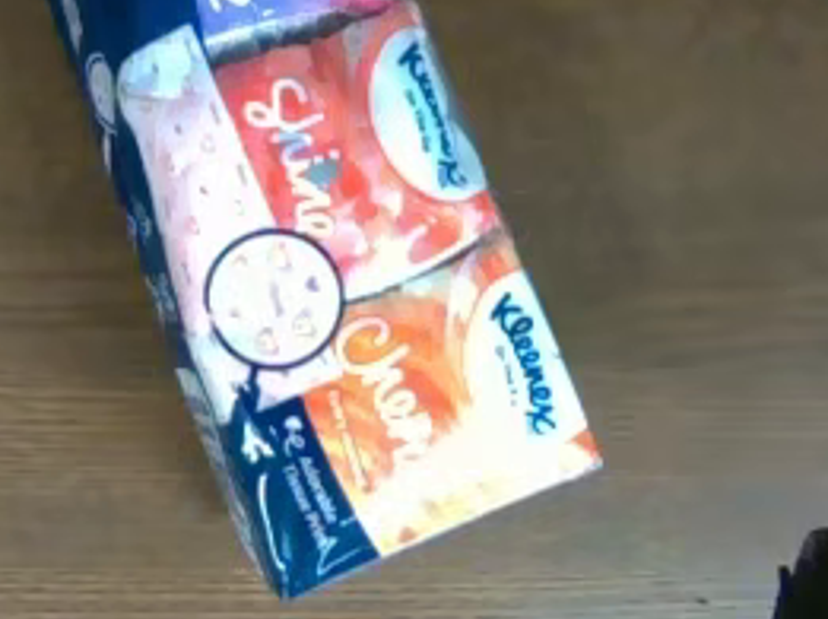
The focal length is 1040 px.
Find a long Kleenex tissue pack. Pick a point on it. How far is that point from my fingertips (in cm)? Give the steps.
Where the fingertips would meet: at (271, 596), depth ≈ 9.5 cm
Long Kleenex tissue pack: at (366, 353), depth ≈ 20.1 cm
Forward = object depth - fingertip depth = 20.1 - 9.5 = 10.6 cm
Right of the fingertips ≈ 1.7 cm
Down from the fingertips ≈ -1.0 cm
Distance = √(forward² + right² + down²) = √(10.6² + 1.7² + (-1.0)²) = 10.8 cm
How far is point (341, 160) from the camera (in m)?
0.199
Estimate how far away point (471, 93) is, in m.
0.269
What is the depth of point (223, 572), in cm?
25.6
